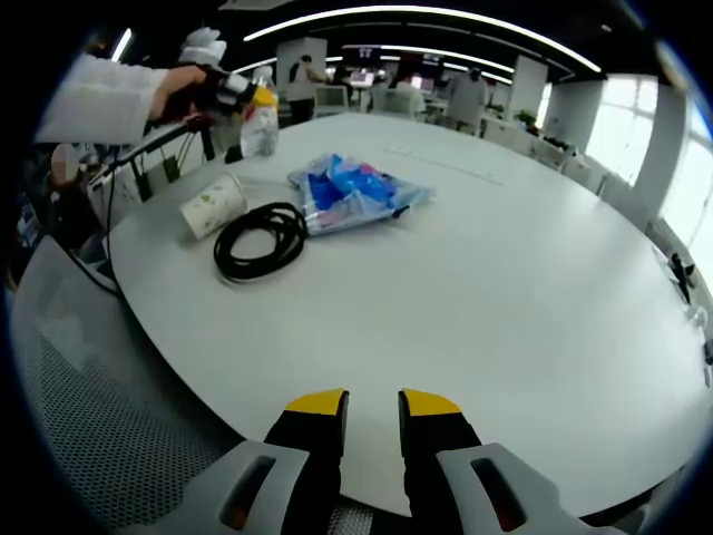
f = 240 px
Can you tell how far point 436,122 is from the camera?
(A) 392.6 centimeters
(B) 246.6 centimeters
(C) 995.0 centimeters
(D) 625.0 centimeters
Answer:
B
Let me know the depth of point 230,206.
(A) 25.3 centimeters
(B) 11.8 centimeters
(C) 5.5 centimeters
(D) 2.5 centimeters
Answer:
A
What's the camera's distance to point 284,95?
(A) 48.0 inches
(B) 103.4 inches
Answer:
B
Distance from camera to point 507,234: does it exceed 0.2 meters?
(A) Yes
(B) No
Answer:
A
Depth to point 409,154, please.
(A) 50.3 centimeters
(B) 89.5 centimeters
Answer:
A
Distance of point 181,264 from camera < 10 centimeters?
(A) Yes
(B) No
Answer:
B
